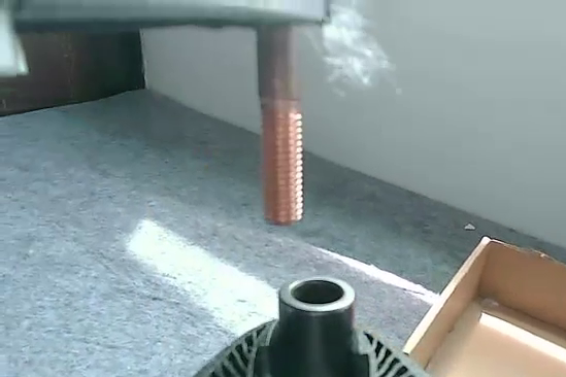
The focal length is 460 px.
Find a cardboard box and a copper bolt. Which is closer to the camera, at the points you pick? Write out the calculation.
Cardboard box: at (541, 347), depth ≈ 32.3 cm
Copper bolt: at (278, 92), depth ≈ 10.5 cm
Compare the depths: 10.5 < 32.3
Closer: copper bolt
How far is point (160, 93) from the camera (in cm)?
71.2
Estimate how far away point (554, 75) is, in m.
0.403
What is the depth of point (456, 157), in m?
0.481
